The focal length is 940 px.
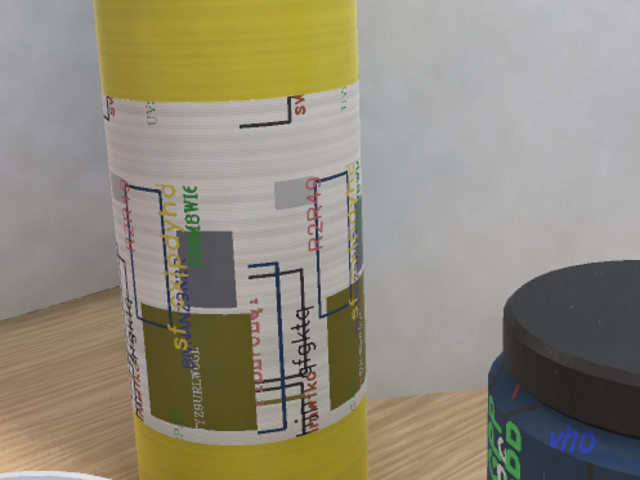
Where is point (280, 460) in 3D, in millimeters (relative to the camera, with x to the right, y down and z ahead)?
(-13, 74, 319)

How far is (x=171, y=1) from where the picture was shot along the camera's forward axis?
0.902 feet

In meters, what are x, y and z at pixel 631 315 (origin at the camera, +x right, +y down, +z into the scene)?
(0.073, 0.018, 0.223)

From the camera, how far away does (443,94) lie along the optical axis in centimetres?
39.6

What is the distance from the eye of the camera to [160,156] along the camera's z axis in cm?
29.1

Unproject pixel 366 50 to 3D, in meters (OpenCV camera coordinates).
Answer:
(0.019, -0.078, 0.386)

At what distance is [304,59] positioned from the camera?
0.941ft

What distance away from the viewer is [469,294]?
0.424m

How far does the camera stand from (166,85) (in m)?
0.283

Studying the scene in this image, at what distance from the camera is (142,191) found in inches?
11.79

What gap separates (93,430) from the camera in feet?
1.355

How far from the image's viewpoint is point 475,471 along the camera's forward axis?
0.370 metres
